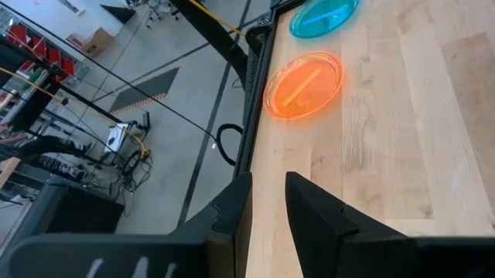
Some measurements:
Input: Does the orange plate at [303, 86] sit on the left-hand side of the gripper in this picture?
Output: No.
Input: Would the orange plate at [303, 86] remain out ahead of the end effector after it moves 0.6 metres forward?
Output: No.
